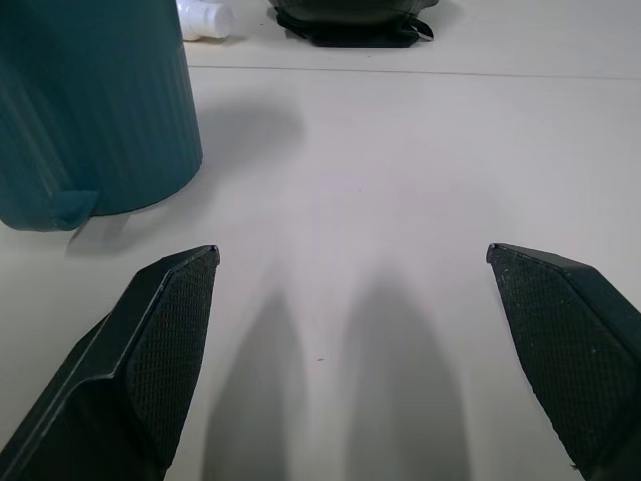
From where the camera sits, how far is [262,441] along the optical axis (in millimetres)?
99

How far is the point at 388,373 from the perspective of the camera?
11.3 cm

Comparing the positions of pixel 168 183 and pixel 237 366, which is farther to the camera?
pixel 168 183

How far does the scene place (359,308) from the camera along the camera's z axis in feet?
0.428

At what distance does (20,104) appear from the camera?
0.400 feet

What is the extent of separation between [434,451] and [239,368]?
56 millimetres

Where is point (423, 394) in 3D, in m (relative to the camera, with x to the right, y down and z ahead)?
(0.030, 0.042, 0.108)

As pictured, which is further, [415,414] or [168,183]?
[168,183]

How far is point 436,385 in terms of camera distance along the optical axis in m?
0.110

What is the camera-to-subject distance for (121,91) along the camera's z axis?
0.134 meters

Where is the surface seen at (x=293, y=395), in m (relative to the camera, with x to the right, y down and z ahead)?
(-0.006, 0.042, 0.108)

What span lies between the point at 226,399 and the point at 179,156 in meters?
0.104

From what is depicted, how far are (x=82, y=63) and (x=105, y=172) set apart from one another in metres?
0.040

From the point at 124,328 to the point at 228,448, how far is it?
53mm

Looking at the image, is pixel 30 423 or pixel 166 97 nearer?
pixel 30 423

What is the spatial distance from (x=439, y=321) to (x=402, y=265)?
0.087 feet

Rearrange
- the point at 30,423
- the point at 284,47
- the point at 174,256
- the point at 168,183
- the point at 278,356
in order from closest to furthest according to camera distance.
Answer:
1. the point at 30,423
2. the point at 174,256
3. the point at 278,356
4. the point at 168,183
5. the point at 284,47

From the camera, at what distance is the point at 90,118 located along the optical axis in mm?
133

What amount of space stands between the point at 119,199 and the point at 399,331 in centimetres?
11.9

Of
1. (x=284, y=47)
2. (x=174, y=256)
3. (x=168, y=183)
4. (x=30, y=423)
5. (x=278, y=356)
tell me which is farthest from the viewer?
(x=284, y=47)

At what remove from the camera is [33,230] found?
6.14 inches

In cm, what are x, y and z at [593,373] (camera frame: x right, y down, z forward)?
(4.5, 2.1, 6.3)

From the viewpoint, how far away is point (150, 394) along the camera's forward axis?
0.204 feet
